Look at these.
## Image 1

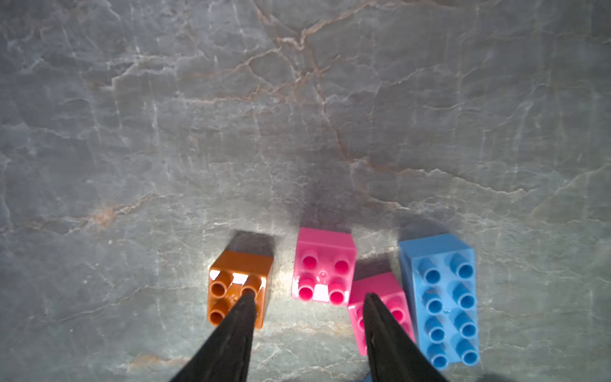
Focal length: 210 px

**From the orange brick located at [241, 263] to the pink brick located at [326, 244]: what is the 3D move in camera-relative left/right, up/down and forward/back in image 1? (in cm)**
Right by 4.7 cm, up by 1.3 cm, back by 1.2 cm.

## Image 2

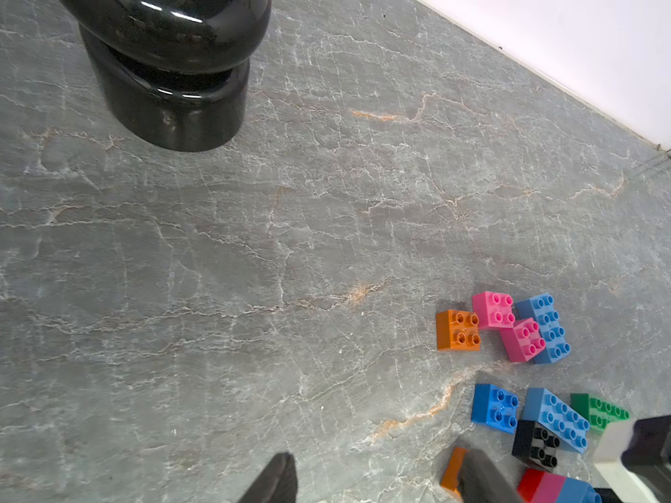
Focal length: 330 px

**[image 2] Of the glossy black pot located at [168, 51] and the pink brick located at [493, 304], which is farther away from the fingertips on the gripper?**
The pink brick.

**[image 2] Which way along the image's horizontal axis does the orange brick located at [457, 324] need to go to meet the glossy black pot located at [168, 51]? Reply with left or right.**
Left.

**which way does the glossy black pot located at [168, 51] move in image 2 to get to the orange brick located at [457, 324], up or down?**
Down.

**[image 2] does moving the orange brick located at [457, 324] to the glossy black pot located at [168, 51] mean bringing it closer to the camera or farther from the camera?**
Closer.

